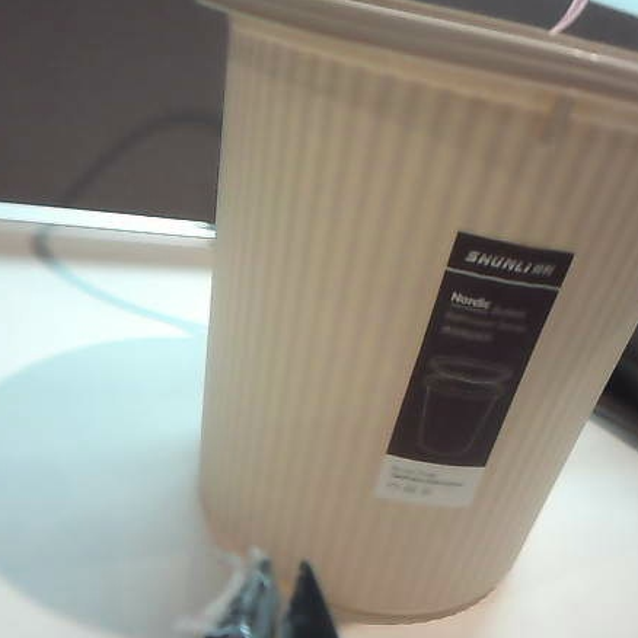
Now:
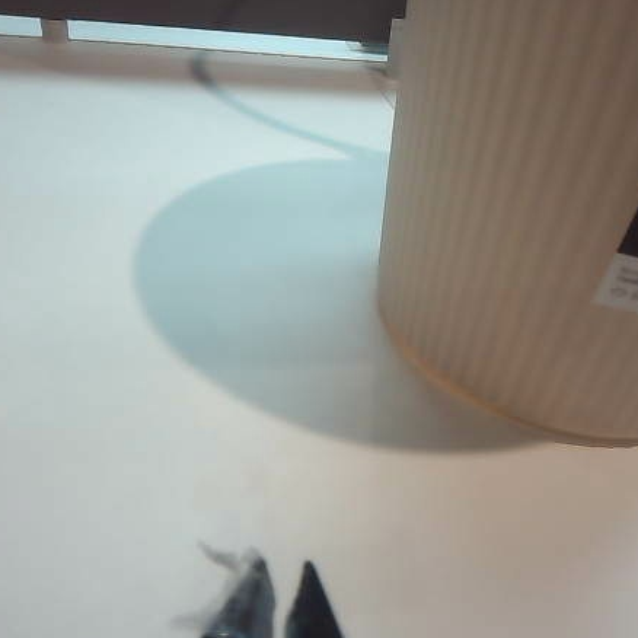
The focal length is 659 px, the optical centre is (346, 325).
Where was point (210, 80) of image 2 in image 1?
[50, 256]
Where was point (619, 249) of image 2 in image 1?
[388, 452]
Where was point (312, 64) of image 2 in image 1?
[157, 239]
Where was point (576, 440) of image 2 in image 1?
[377, 619]
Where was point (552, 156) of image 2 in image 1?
[328, 375]
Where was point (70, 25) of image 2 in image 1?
out of view
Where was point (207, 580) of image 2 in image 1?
out of view
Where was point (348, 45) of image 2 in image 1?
[193, 222]
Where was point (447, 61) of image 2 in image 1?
[243, 290]
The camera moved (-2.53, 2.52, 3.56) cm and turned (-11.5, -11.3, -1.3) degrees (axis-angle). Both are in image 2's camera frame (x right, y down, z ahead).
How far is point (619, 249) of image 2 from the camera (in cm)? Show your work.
Same point in image 1: (388, 452)
Lens distortion: small
With the camera's turn undone = (388, 452) rotated by (11.5, 11.3, 1.3) degrees = (519, 322)
Shift in x = 519 - 619 = -100 px
Pixels from centre = 519 - 346 = 173 px
Depth = (focal length * move right - pixels from centre * move ahead) / shift = (659 * (-2.53) - 173 * 3.56) / (-100) = (-1667.27 - 615.88) / (-100) = -2283.15 / (-100) = 22.8 cm
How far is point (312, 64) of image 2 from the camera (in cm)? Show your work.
Same point in image 1: (157, 239)
Lens distortion: small
With the camera's turn undone = (157, 239) rotated by (11.5, 11.3, 1.3) degrees = (290, 101)
Shift in y = 101 - 64 = 37 px
Pixels from centre = 101 - 325 = -224 px
Depth = (focal length * move down - pixels from centre * move ahead) / shift = (659 * 2.52 - (-224) * 3.56) / 37 = (1660.68 - (-797.44)) / 37 = 2458.12 / 37 = 66.4 cm
